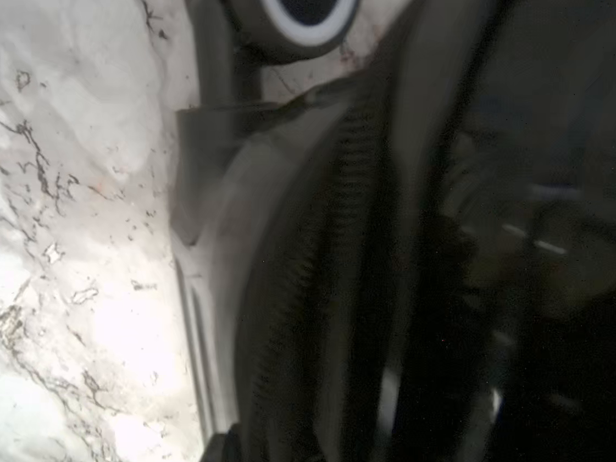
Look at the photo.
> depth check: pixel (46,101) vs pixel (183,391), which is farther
pixel (183,391)
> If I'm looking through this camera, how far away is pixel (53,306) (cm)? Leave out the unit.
14.7
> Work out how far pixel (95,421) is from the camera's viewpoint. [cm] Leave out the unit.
17.5
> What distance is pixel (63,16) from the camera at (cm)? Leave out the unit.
12.4
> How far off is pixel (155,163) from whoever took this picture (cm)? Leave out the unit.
15.5
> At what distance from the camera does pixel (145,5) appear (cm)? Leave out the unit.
13.7
